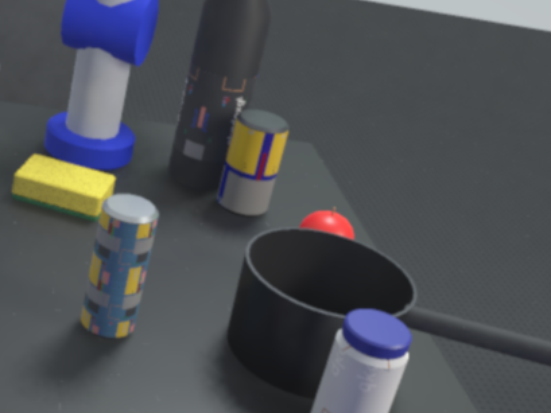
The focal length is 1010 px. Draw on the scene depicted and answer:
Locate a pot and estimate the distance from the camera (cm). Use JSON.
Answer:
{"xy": [344, 285], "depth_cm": 107.9}

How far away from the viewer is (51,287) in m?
1.011

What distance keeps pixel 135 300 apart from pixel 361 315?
0.217m

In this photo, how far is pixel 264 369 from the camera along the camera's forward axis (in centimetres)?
95.4

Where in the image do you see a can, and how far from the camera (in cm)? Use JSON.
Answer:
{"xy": [119, 265], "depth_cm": 91.6}

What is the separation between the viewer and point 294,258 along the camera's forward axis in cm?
106.8

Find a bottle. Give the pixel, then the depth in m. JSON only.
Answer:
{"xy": [221, 70], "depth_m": 1.244}

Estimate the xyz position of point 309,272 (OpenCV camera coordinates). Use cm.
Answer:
(3.6, 7.0, 108.0)

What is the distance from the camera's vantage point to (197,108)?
1.271 meters

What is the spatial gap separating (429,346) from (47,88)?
1.659 metres

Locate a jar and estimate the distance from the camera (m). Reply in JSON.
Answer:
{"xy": [360, 381], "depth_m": 0.854}

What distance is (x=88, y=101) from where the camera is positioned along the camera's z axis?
1.265m

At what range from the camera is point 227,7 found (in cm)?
121.6

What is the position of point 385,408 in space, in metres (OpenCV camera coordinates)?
(0.094, 0.174, 0.877)

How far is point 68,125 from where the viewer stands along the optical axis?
1295 millimetres

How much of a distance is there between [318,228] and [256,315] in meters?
0.246

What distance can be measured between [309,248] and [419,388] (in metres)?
0.181

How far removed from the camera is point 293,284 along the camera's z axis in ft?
3.553
